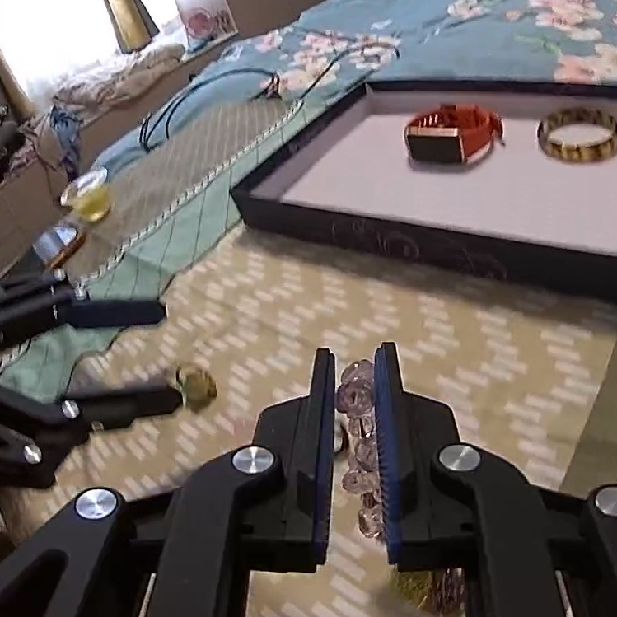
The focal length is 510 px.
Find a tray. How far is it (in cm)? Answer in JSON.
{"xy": [514, 217], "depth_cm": 29.2}
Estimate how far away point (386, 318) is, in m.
0.261
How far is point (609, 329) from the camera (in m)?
0.210
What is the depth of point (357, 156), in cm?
40.8
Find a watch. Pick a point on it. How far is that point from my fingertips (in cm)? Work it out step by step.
Where the fingertips would meet: at (354, 378), depth ≈ 12.9 cm
Watch: at (451, 131), depth ≈ 34.3 cm
Ahead = object depth − fingertip depth = 34.3 − 12.9 = 21.4 cm
Right of the fingertips ≈ 6.9 cm
Down from the fingertips ≈ -11.2 cm
Distance = √(ahead² + right² + down²) = √(21.4² + 6.9² + (-11.2)²) = 25.1 cm
